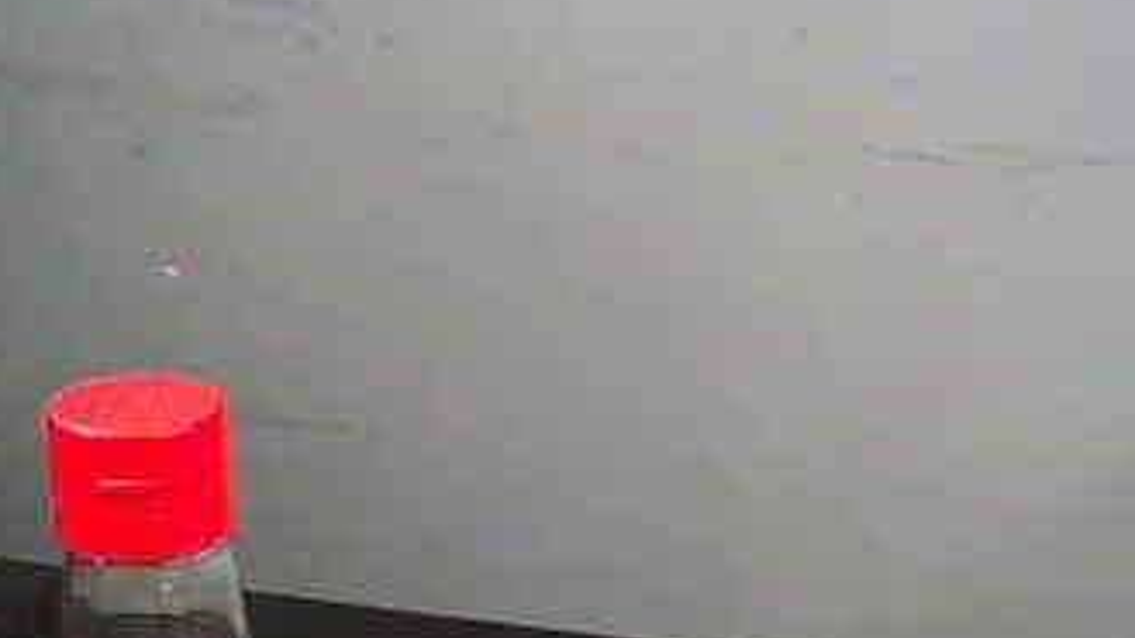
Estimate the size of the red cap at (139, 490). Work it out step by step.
Actual size ≈ 3.1 cm
Endpoints: (134, 376), (143, 558)
Size in pixels = √((143 − 134)² + (558 − 376)²) = 182 px
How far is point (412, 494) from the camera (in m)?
0.86
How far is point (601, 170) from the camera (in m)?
0.76
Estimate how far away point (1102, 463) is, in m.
0.78
